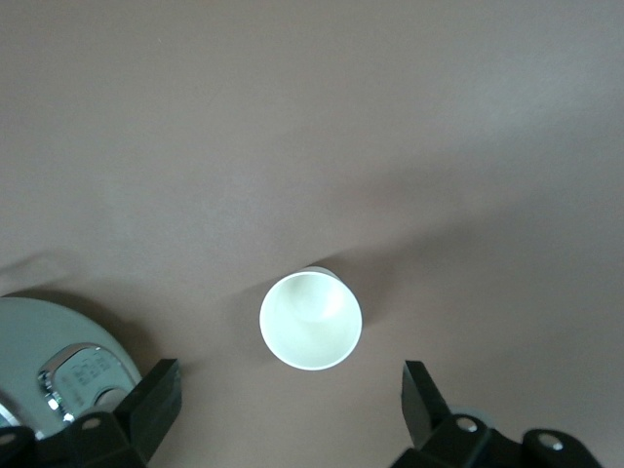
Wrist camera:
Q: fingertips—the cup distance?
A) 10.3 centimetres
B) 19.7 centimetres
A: B
